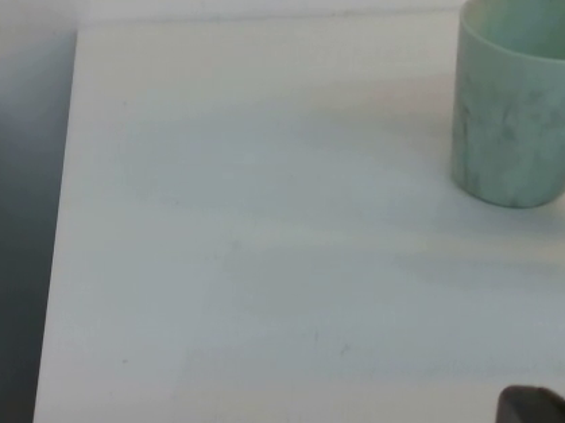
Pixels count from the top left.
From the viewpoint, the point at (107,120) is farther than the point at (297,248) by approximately 0.09 m.
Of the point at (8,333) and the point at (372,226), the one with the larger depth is the point at (8,333).
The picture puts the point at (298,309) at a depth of 0.35 m.
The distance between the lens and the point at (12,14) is 0.56 m.
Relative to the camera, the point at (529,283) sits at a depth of 0.37 m.
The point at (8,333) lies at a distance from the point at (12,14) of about 0.32 m.
